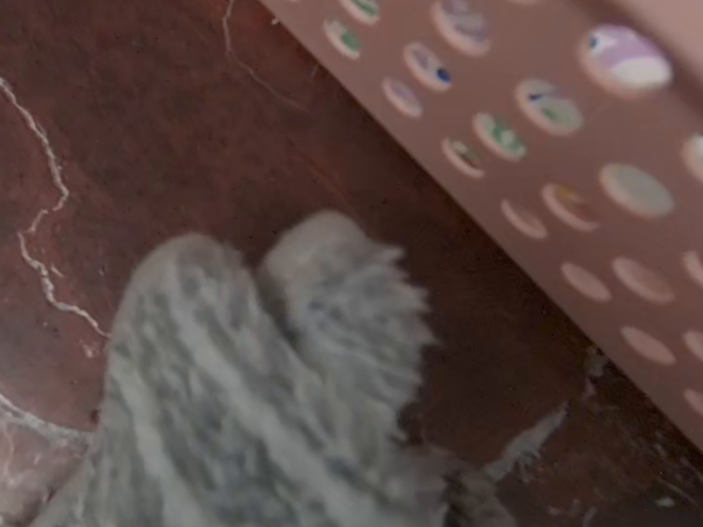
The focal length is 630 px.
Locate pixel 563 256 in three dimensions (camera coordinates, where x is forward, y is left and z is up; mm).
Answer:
(122, -34, 1)

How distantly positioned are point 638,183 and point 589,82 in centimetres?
1.5

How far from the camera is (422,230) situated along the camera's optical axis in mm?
141

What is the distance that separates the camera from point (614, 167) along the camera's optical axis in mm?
88

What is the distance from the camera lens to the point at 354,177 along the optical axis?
0.140 m

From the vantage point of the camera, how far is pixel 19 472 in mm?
118

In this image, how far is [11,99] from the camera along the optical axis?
124mm

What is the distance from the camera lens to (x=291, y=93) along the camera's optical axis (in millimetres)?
139

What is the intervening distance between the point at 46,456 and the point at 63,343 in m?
0.023

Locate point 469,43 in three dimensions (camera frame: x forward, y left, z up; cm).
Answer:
(9.0, -1.4, 2.7)

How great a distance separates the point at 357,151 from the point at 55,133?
0.215 ft

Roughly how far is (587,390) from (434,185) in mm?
51

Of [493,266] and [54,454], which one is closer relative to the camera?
[54,454]

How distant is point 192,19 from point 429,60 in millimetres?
60

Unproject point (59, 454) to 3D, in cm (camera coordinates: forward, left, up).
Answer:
(12.0, 6.1, -3.7)

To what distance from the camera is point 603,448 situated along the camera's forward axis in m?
0.147

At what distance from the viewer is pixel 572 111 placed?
0.085m

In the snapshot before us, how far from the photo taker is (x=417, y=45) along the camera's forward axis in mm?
101

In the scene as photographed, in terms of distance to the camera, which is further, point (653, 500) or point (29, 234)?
point (653, 500)
